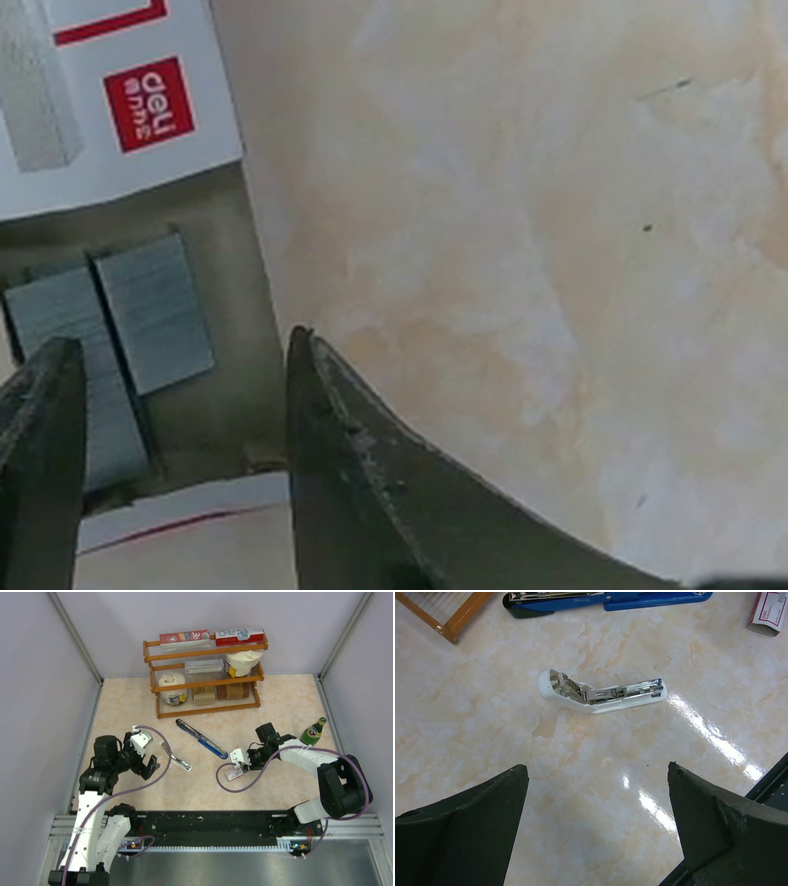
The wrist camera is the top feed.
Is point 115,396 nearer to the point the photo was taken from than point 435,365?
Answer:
yes
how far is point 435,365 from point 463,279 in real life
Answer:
Roughly 0.015 m in a straight line.
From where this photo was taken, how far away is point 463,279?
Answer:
I'd say 0.175 m.
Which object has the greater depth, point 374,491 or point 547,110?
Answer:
It's point 547,110.
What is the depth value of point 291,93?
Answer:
The camera is 0.156 m from point 291,93.
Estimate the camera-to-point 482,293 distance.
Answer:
Roughly 0.177 m from the viewpoint.
